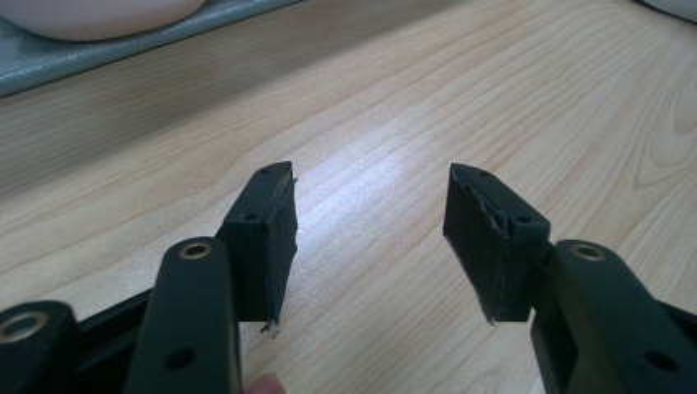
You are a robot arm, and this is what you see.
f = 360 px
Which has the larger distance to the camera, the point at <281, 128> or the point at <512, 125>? the point at <512, 125>
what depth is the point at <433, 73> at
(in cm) 20.2 centimetres
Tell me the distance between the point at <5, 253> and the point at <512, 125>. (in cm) 22.5 centimetres
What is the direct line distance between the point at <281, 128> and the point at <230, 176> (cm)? 3.3 centimetres
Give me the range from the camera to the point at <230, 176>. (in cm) 14.5 centimetres
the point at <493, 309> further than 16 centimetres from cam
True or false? false
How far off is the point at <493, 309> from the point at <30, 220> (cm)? 14.9 centimetres
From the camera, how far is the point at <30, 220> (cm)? 12.1 centimetres
